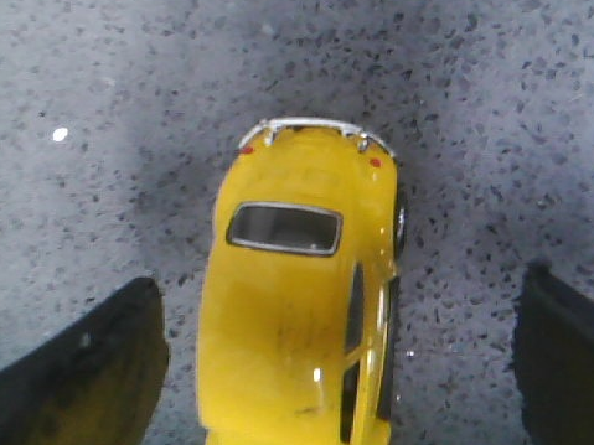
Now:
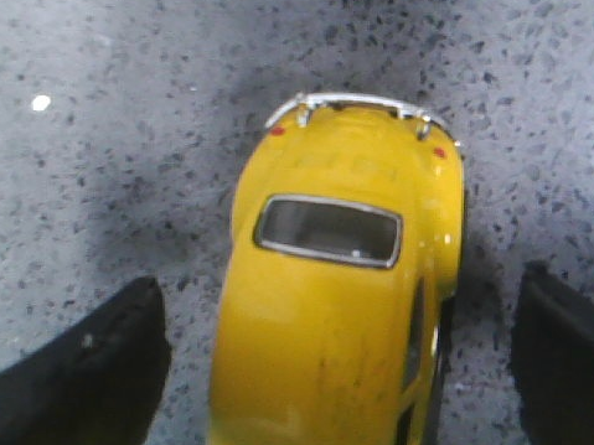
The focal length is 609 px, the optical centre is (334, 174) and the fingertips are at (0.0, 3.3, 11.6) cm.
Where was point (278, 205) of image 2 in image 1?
[248, 210]
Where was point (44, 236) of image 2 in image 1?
[66, 245]
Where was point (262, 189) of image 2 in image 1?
[235, 198]
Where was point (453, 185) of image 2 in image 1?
[387, 188]
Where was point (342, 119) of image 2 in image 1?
[299, 138]
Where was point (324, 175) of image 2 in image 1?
[282, 185]
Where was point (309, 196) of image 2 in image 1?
[270, 202]
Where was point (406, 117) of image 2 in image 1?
[347, 135]
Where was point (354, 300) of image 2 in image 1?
[304, 282]
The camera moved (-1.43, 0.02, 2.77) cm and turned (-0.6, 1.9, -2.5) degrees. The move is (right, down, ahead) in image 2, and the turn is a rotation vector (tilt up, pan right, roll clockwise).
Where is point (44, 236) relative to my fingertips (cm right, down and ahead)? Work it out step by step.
Same point in image 1: (66, 245)
Lens distortion: small, but the shift is too small to rely on once the turn is undone
Depth by eye ≈ 15.4 cm
Right of the camera = (x - centre x) · depth / focal length = (44 - 334) · 15.4 / 609 = -7.3 cm
Down from the camera = (y - centre y) · depth / focal length = (236 - 174) · 15.4 / 609 = 1.6 cm
From the fingertips = (right, down, depth) - fingertips = (-7.3, 1.6, 15.4) - (0.0, 3.3, 11.6) = (-7.3, -1.7, 3.8) cm
Between the fingers? no
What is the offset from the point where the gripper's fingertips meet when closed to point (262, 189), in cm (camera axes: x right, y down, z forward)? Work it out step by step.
Same point in image 1: (235, 198)
Lens distortion: small
With the camera's turn undone = (235, 198) rotated by (0.6, -1.9, 2.5) degrees = (213, 187)
Shift in x = 213 - 262 = -49 px
Pixels from centre = 213 - 334 = -121 px
Depth = (focal length · move right - pixels from centre · move ahead) / shift = (609 · (-1.43) - (-121) · 2.77) / (-49) = (-870.87 - (-335.17)) / (-49) = -535.7 / (-49) = 10.9 cm
Right of the camera = (x - centre x) · depth / focal length = (262 - 334) · 10.9 / 609 = -1.3 cm
Down from the camera = (y - centre y) · depth / focal length = (189 - 174) · 10.9 / 609 = 0.3 cm
From the fingertips = (right, down, depth) - fingertips = (-1.3, 0.3, 10.9) - (0.0, 3.3, 11.6) = (-1.3, -3.0, -0.7) cm
Between the fingers? no
